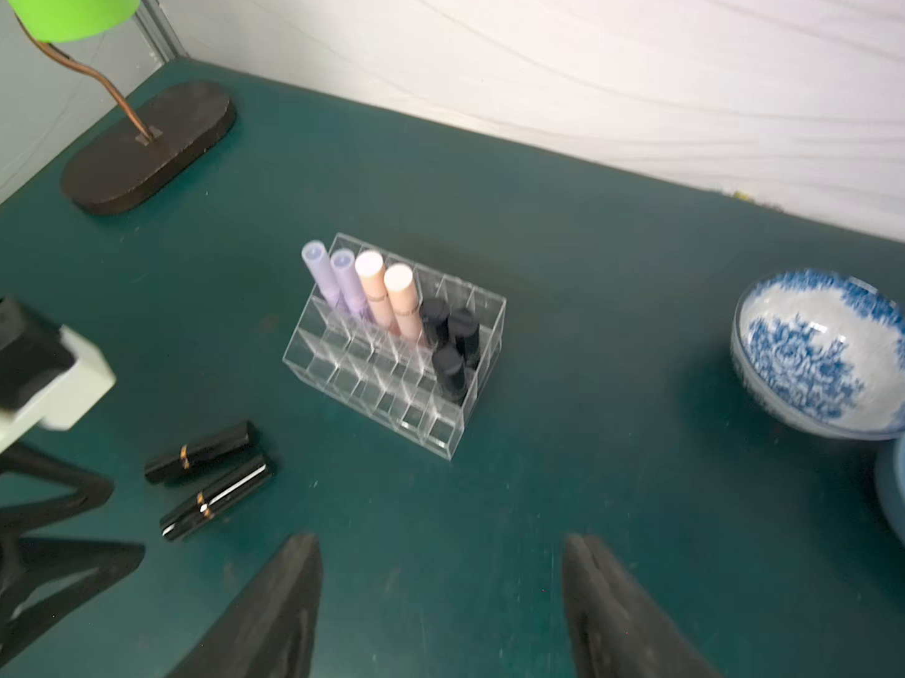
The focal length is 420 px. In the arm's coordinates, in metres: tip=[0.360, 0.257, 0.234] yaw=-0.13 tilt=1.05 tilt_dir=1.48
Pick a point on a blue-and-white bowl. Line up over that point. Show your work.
Blue-and-white bowl: pixel (832, 355)
Where the gripper would land: (459, 598)
Gap right in the image ≈ 0.277 m
Gap up in the image ≈ 0.140 m
Image right, in the arm's axes = (cos(yaw), sin(yaw)) = (cos(-0.13), sin(-0.13)) = (0.992, -0.130)
Image up, in the arm's axes = (-sin(yaw), cos(yaw)) = (0.130, 0.992)
Move = gap right · image right + gap up · image up = 0.277 · (0.992, -0.130) + 0.140 · (0.130, 0.992) = (0.293, 0.103) m
Target = tip + move = (0.360, 0.257) + (0.293, 0.103) = (0.653, 0.360) m
Distance to move = √(0.293² + 0.103²) = 0.311 m
Lined up to begin with (within 0.02 m)? 0.311 ≥ 0.02, so no
